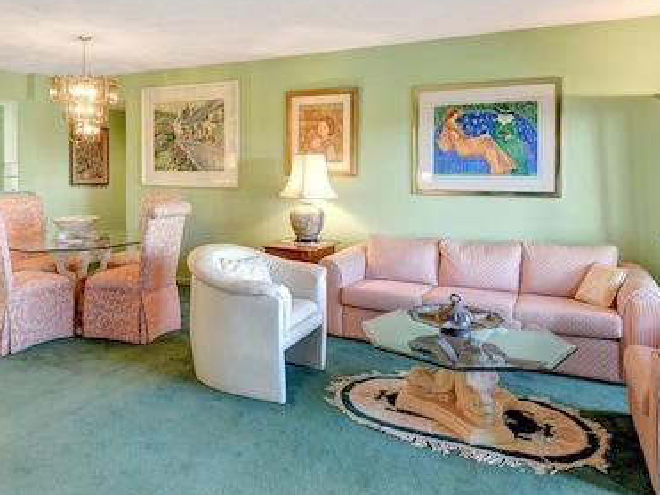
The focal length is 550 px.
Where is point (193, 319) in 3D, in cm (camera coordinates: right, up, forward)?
(-88, -45, 345)

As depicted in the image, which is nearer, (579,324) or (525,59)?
(579,324)

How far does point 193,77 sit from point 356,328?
3.37 meters

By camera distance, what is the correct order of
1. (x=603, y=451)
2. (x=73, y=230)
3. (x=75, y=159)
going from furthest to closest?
(x=75, y=159) → (x=73, y=230) → (x=603, y=451)

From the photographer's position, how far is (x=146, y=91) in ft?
20.0

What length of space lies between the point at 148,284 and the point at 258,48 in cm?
242

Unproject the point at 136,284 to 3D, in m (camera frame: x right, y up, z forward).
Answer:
(-1.51, -0.28, 4.14)

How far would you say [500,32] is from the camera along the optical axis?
4551 millimetres

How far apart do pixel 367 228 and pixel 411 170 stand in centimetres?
69

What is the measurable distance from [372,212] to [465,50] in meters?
1.62

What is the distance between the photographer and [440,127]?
4.81 metres

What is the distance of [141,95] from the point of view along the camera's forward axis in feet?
20.1

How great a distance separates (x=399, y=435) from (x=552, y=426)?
0.83 meters

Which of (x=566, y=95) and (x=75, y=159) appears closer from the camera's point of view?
(x=566, y=95)

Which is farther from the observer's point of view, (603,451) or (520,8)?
(520,8)

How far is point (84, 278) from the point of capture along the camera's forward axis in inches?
173

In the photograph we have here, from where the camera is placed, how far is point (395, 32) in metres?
4.50

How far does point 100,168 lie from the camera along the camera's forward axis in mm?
7437

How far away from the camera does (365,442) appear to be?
2.76 metres

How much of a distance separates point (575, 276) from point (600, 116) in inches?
50.8

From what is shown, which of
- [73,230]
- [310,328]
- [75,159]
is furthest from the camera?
[75,159]

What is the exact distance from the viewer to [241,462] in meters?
2.53

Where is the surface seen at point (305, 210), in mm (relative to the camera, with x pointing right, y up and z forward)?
(-241, 342, 4979)
